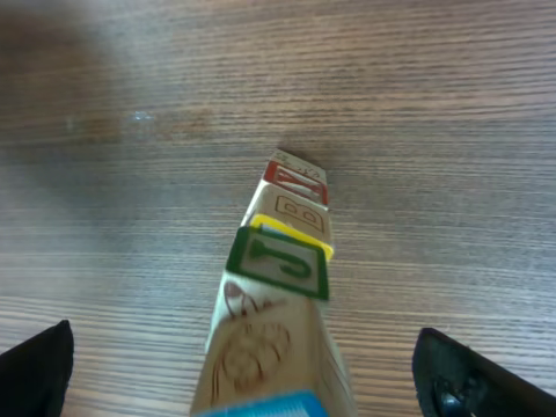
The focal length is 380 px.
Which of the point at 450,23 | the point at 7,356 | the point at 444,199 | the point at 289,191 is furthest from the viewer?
the point at 444,199

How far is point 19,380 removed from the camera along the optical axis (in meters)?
0.068

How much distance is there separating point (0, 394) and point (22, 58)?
0.205 metres

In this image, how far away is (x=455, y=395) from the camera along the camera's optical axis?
0.266ft

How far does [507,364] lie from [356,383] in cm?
9.6

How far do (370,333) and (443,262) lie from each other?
6.6cm

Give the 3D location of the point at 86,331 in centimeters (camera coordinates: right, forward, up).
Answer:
(-14.9, 27.8, -9.6)

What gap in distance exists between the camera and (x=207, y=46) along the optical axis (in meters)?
0.190

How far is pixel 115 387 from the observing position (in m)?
0.300

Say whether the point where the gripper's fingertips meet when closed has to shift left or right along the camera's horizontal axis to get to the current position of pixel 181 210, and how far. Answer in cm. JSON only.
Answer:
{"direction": "left", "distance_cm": 5.1}

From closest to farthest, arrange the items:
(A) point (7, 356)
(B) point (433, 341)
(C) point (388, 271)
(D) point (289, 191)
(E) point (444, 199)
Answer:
(A) point (7, 356)
(B) point (433, 341)
(D) point (289, 191)
(E) point (444, 199)
(C) point (388, 271)

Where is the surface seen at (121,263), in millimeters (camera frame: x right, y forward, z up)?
(-108, 249, -38)

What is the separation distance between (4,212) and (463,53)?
0.292 m

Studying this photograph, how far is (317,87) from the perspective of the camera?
0.194 meters

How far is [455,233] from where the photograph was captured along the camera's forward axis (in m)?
0.220

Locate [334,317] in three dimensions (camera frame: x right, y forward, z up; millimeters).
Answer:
(36, 250, -72)

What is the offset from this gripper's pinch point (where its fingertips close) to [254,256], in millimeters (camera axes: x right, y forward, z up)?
(2, 12, 21)

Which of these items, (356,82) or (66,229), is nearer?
(356,82)

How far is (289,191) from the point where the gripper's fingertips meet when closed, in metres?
0.073

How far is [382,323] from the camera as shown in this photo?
0.248m

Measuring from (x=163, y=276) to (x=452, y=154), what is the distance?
18.9 centimetres

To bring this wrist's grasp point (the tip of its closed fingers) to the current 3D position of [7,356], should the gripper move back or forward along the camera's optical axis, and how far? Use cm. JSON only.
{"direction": "back", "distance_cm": 2.6}

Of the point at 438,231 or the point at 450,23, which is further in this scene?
the point at 438,231

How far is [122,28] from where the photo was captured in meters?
0.189

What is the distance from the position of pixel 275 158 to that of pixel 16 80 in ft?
0.523

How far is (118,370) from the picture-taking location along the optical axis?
0.291 m

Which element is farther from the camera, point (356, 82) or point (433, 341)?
point (356, 82)
